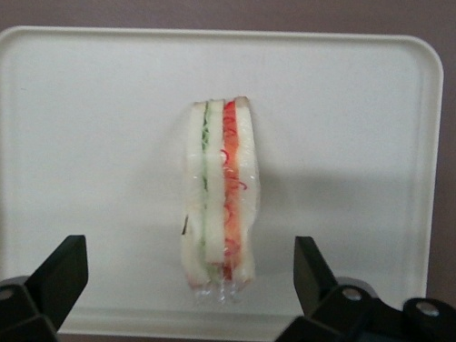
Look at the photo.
The forward distance from the fingertips along the approach axis to the tray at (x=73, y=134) is 147 mm.
The sideways correction needed to align the end effector with the sandwich is 14 mm right.
The remaining forward travel before the fingers are even with the sandwich is 69 mm.
In my own camera frame, to point at the tray I have to go up.
The lateral shift required before the jaws line up with the tray is 113 mm left.
